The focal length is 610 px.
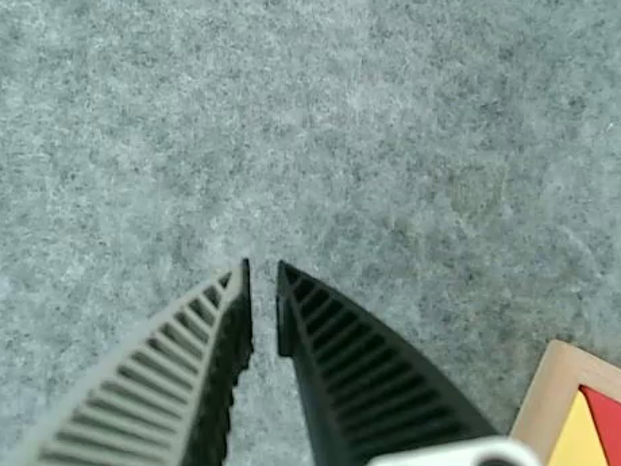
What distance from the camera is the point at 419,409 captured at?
90mm

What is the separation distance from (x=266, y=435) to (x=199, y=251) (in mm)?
55

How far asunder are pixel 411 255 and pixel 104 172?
0.303 feet

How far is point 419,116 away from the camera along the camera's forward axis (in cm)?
18.7

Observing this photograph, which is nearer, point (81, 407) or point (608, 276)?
point (81, 407)

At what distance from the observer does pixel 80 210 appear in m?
0.171

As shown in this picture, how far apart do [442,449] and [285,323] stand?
0.051 m

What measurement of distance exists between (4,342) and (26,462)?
9.9 centimetres

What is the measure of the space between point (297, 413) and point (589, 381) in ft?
0.284

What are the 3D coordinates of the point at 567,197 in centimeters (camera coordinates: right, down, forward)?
(8.0, -1.1, 19.3)

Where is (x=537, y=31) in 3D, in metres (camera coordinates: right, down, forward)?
(0.073, -0.064, 0.194)

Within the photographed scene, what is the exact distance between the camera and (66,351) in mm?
169

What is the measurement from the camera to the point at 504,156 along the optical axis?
0.191 meters

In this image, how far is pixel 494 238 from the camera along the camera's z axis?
0.189m

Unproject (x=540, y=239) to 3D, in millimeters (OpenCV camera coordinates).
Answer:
(71, 2, 191)

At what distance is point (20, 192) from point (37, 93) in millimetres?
28

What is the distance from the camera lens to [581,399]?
0.184 metres

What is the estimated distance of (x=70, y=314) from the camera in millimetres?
170

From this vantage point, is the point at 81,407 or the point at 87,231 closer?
the point at 81,407

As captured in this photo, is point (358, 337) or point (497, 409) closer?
point (358, 337)

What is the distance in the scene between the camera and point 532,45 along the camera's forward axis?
0.635 feet
